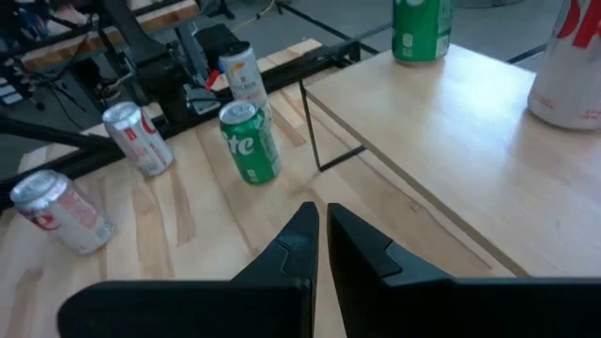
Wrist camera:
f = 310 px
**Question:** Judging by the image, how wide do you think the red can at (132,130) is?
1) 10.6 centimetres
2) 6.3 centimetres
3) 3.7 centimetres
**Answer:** 2

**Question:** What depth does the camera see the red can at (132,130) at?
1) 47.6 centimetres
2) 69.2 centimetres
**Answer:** 1

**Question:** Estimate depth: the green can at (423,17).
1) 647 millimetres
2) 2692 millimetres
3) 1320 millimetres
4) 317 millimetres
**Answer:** 4

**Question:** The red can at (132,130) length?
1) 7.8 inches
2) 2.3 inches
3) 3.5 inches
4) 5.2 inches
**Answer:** 4

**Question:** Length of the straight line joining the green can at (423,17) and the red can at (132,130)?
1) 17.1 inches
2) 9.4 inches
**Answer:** 1

